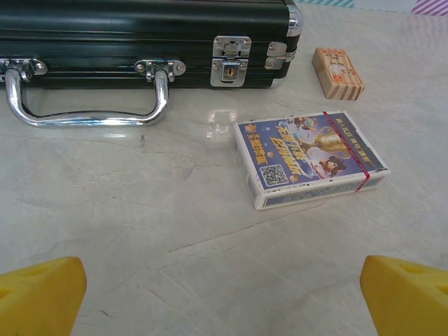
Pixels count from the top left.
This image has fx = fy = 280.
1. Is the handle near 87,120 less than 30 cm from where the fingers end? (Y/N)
Y.
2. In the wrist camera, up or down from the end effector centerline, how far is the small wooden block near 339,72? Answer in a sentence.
You need 4.3 cm up.
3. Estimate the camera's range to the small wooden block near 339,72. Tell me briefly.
Around 24.1 cm.
